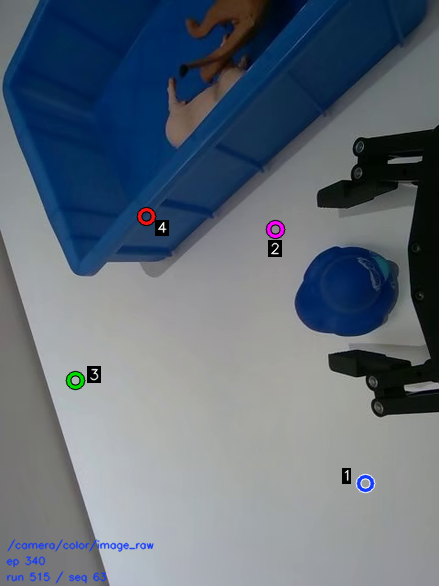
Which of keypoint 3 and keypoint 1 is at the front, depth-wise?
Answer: Keypoint 1
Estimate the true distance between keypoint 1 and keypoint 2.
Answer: Roughly 6.0 inches
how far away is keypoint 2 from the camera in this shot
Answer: Roughly 8.8 inches
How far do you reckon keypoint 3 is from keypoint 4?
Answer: Roughly 8.9 inches
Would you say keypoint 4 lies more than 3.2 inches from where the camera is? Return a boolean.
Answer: True
